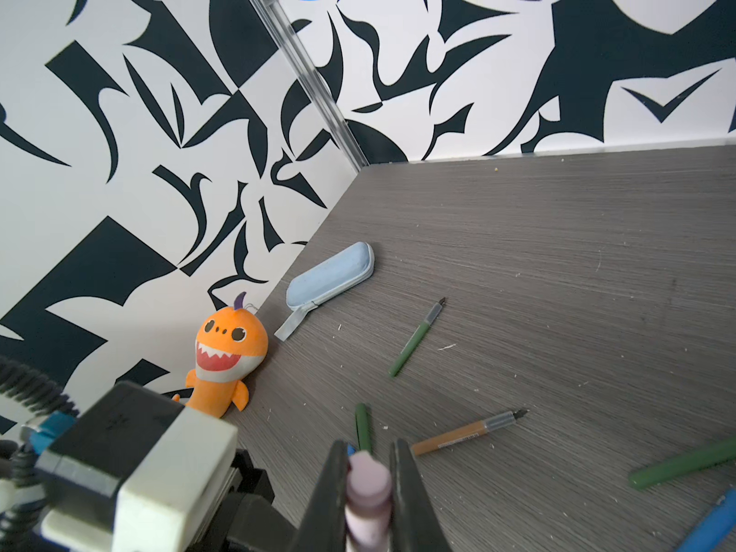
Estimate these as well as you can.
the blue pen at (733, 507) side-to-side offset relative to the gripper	9.4 inches to the right
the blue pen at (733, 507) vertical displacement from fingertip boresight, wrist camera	5.1 inches down
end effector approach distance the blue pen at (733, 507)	2.3 inches
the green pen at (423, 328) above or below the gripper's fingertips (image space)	Above
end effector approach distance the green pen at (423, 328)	11.0 inches
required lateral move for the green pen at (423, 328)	Right
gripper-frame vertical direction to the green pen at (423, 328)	Down
